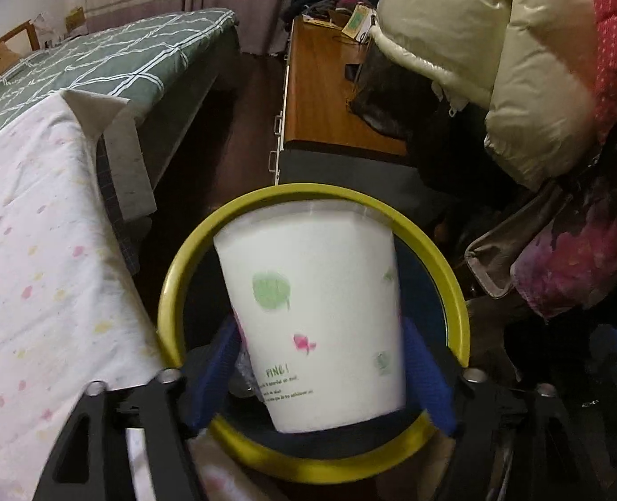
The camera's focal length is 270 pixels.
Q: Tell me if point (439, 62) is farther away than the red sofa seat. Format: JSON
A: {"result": null}
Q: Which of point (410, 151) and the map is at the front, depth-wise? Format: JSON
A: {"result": null}
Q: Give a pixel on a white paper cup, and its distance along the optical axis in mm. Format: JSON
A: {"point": [320, 329], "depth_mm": 89}
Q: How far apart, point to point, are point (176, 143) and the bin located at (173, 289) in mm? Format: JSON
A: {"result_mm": 1015}
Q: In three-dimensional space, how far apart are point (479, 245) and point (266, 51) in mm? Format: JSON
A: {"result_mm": 2733}
